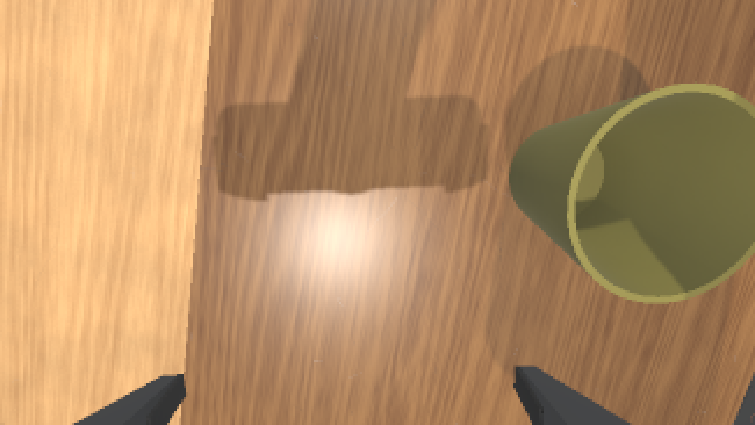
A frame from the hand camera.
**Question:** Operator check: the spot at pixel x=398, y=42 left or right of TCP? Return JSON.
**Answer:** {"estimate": "right"}

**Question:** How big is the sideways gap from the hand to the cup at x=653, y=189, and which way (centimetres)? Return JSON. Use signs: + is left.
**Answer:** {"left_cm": -15.5}

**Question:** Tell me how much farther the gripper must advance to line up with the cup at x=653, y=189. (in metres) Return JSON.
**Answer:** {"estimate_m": 0.126}

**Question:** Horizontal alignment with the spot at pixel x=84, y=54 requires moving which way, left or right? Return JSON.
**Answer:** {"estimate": "left"}

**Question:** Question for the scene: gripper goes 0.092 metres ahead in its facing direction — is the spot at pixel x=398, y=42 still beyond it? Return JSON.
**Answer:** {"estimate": true}

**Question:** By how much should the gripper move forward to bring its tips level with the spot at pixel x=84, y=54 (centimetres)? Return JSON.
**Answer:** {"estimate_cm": 15.9}

